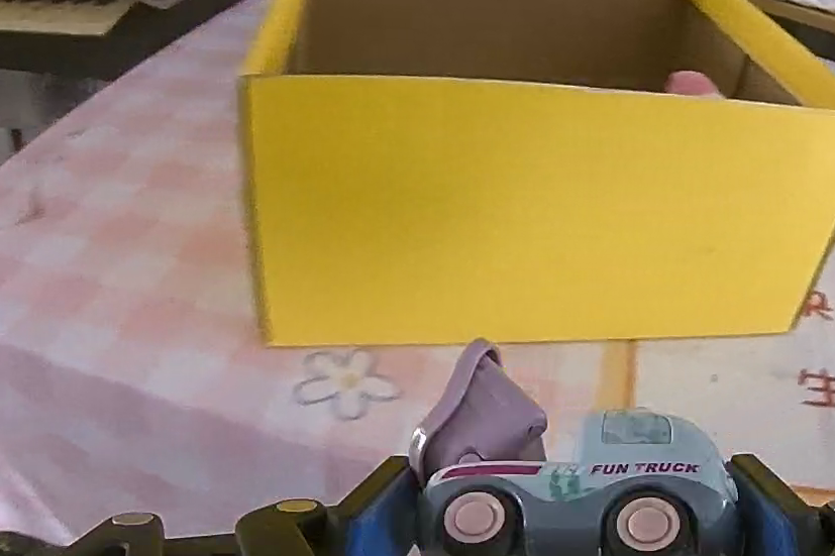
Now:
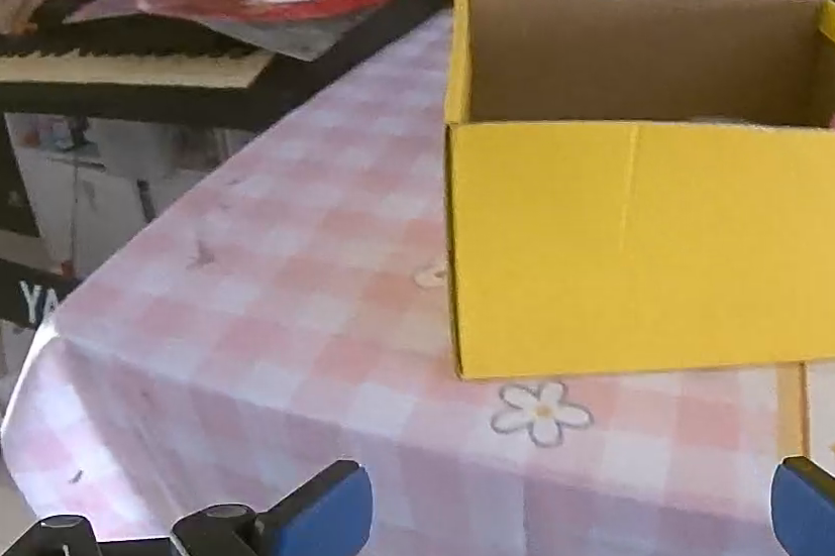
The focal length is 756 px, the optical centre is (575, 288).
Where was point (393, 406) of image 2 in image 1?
[198, 371]
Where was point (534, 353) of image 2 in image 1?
[342, 320]
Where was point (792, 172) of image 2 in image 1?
[616, 135]
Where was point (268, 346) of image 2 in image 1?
[83, 305]
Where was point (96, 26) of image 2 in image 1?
out of view
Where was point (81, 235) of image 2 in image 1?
out of view
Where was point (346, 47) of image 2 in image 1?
out of view
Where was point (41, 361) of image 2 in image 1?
out of view
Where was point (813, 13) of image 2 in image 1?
out of view
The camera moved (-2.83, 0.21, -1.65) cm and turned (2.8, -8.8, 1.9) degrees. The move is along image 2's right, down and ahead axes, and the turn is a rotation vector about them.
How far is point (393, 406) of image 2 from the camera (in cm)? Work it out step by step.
Same point in image 1: (198, 371)
Lens distortion: too large to triangulate
Depth by eye: about 30.0 cm
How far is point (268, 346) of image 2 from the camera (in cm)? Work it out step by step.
Same point in image 1: (83, 305)
Lens distortion: too large to triangulate
Depth by eye: about 32.3 cm
